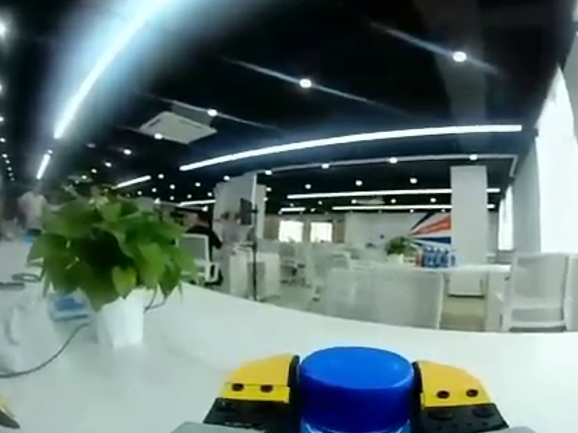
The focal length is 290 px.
- distance camera to the spot at pixel (559, 414): 202 mm.
- larger camera distance the spot at pixel (231, 369) or the spot at pixel (377, 358): The spot at pixel (231, 369).
- the spot at pixel (331, 411) vs the spot at pixel (566, 398) nearer: The spot at pixel (331, 411).
- depth reading for the spot at pixel (457, 357): 504 mm.
- the spot at pixel (249, 319) camera range: 877 mm.
- Distance (the spot at pixel (377, 358), the spot at pixel (231, 369)): 502 mm.
